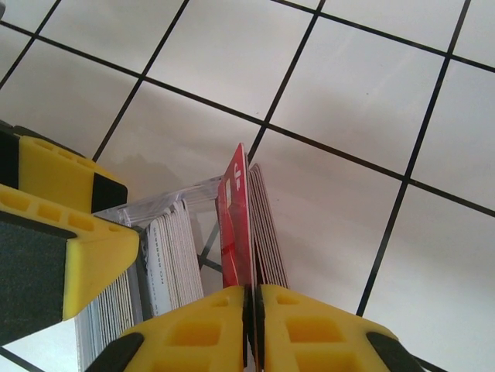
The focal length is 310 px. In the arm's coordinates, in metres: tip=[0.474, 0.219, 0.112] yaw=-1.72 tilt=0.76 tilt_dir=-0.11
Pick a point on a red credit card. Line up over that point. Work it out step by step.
Red credit card: at (233, 208)
Spot straight below the gripper: (259, 292)
Offset right in the picture ≈ -0.008 m
Offset up in the picture ≈ 0.033 m
Picture right, in the arm's axes = (cos(yaw), sin(yaw)) = (cos(-1.72), sin(-1.72)) = (-0.149, -0.989)
Picture up, in the arm's axes = (-sin(yaw), cos(yaw)) = (0.989, -0.149)
Move = offset right × picture right + offset up × picture up = -0.008 × (-0.149, -0.989) + 0.033 × (0.989, -0.149) = (0.034, 0.003) m
Goal = tip + move = (0.474, 0.219) + (0.034, 0.003) = (0.508, 0.222) m
Distance to move = √(0.034² + 0.003²) = 0.034 m
Already lined up (within 0.02 m)? 0.034 ≥ 0.02, so no
